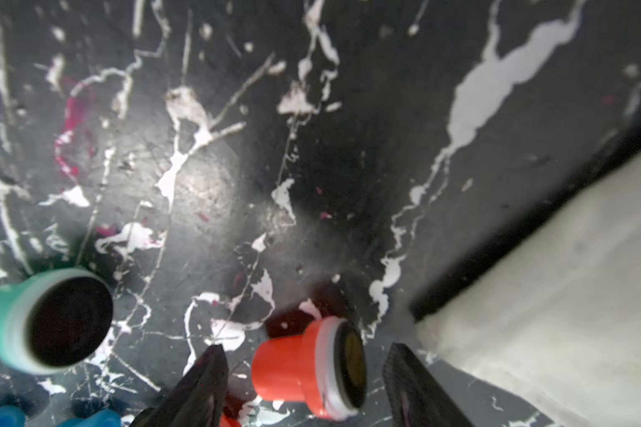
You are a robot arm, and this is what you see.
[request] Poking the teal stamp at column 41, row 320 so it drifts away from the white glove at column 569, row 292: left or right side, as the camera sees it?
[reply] Right
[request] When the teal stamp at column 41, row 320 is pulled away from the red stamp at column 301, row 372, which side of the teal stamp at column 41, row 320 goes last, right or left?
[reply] Right
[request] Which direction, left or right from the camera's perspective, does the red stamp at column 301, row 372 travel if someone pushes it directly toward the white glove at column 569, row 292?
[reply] Right
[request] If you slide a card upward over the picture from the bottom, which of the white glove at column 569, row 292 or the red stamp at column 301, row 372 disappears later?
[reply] The white glove
